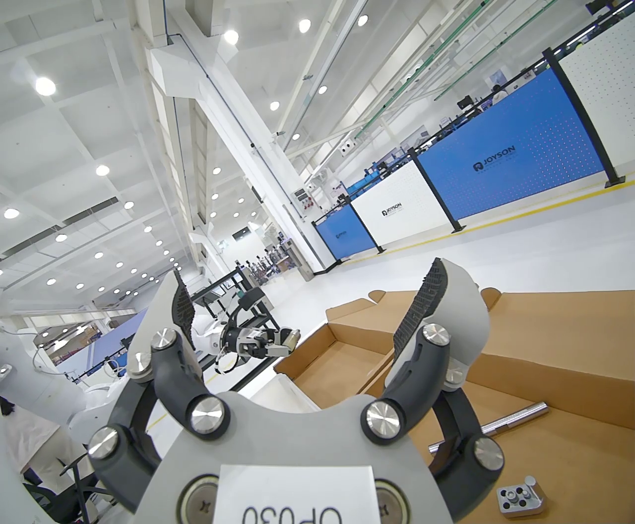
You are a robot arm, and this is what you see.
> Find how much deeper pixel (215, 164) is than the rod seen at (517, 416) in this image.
4.18 meters.
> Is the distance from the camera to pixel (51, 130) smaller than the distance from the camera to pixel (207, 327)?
Nope.
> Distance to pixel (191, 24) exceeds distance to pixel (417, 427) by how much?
2.26 meters.
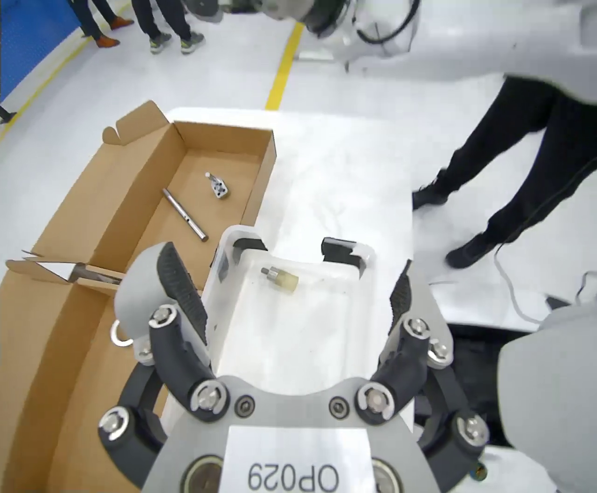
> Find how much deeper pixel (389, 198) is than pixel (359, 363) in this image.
0.10 meters.
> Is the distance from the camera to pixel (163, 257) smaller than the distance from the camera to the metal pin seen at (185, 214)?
Yep.
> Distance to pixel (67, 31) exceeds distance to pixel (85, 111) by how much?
0.31 meters.
